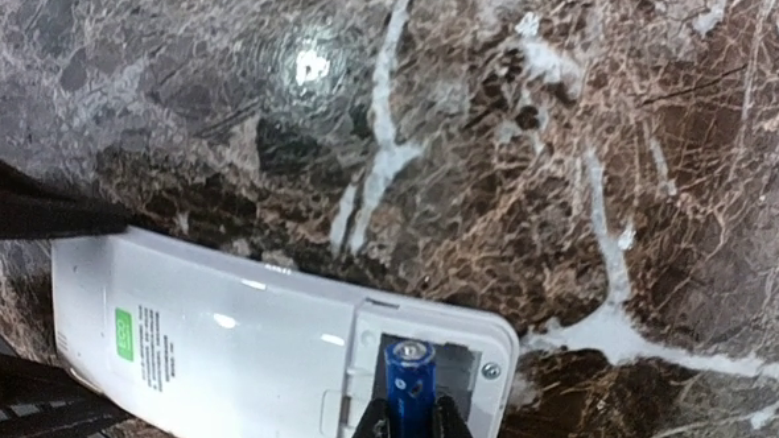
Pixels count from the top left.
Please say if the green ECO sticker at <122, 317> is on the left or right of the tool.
left
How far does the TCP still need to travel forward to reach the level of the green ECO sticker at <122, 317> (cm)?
1.4
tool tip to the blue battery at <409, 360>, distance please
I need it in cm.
2.0
